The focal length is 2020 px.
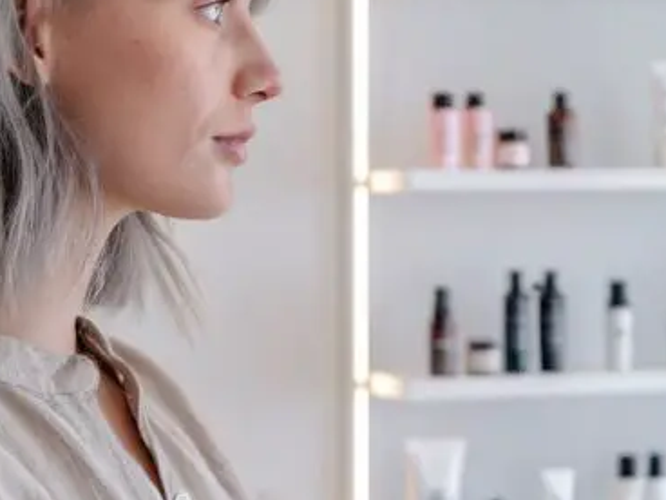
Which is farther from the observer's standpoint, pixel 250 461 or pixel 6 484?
pixel 250 461

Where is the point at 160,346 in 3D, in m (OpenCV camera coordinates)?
(-0.22, 0.12, 2.60)

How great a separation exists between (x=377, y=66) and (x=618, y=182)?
13.8 inches

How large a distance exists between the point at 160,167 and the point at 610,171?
151 cm

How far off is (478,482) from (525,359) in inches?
8.9

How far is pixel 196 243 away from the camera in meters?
2.62

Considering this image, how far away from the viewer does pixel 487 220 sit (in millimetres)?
2750

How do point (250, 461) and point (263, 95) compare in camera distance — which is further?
point (250, 461)

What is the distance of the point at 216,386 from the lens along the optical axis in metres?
2.64

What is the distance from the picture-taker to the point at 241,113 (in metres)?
1.23

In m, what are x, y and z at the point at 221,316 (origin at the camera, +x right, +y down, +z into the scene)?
(-0.15, 0.09, 2.63)

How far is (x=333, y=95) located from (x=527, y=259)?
0.36 m

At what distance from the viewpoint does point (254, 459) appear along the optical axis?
265 cm

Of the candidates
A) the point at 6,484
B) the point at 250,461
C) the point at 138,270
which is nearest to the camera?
the point at 6,484

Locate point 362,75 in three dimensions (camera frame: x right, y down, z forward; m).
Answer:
(0.04, -0.23, 2.66)

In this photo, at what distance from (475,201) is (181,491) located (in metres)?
1.54

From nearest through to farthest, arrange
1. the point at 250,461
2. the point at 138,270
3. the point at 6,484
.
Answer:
the point at 6,484 → the point at 138,270 → the point at 250,461

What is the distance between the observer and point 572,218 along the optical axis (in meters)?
2.79

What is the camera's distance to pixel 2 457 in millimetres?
1082

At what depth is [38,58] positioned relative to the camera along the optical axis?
1.16 metres

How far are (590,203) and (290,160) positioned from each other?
44cm

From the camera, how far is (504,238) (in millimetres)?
2761

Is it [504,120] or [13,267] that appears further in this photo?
[504,120]
